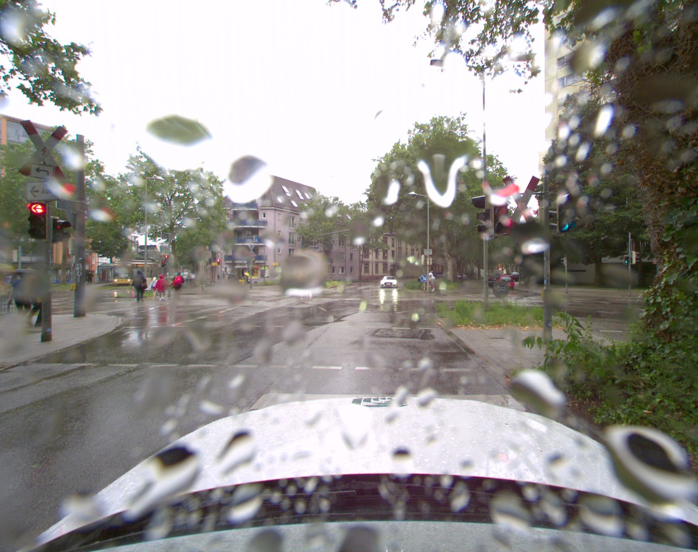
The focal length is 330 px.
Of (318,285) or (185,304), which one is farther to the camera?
(318,285)

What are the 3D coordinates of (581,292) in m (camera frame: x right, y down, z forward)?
(4.66, 0.34, 6.36)

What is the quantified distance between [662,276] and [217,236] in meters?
51.5

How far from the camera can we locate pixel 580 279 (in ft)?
20.7

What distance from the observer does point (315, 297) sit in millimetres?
30397

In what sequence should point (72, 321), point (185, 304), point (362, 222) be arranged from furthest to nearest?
1. point (362, 222)
2. point (185, 304)
3. point (72, 321)

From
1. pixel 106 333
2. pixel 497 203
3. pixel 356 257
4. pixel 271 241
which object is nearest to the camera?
pixel 497 203

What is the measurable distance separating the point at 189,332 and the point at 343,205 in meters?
48.8

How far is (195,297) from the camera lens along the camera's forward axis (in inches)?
893

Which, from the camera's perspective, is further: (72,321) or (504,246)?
(72,321)

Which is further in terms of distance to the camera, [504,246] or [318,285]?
[318,285]

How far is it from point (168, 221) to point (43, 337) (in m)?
36.6

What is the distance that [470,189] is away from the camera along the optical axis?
6.92 metres

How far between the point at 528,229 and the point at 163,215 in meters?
44.1

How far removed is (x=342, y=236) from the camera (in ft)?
184

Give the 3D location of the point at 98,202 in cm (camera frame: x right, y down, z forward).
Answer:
(-605, -178, 864)

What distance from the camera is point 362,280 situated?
67.5m

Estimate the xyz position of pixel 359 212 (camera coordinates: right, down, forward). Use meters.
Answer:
(2.14, -11.75, 62.42)

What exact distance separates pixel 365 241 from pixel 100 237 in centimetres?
5596

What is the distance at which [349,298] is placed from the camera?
18702mm

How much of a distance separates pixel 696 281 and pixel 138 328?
4242 cm

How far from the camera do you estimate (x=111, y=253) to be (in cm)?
6191

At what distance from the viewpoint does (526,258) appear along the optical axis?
128ft
